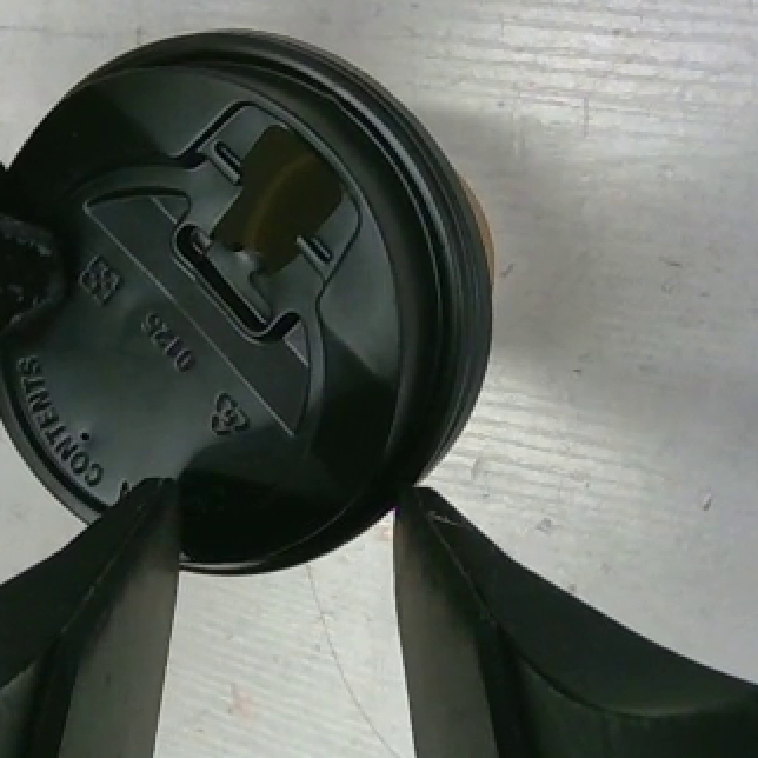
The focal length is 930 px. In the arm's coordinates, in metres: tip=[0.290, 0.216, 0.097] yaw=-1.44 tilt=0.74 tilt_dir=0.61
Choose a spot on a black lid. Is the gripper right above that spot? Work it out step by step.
Black lid: at (267, 340)
Going straight down, the gripper lands at: (282, 506)
Offset right in the picture ~ -0.001 m
Offset up in the picture ~ 0.027 m
Picture right, in the arm's axes = (cos(yaw), sin(yaw)) = (cos(-1.44), sin(-1.44)) = (0.130, -0.991)
Picture up, in the arm's axes = (-sin(yaw), cos(yaw)) = (0.991, 0.130)
Move = offset right * picture right + offset up * picture up = -0.001 * (0.130, -0.991) + 0.027 * (0.991, 0.130) = (0.027, 0.005) m
Goal = tip + move = (0.290, 0.216) + (0.027, 0.005) = (0.317, 0.221) m
Distance to move = sqrt(0.027**2 + 0.005**2) = 0.027 m
Lined up (within 0.02 m)? 0.027 >= 0.02, so no
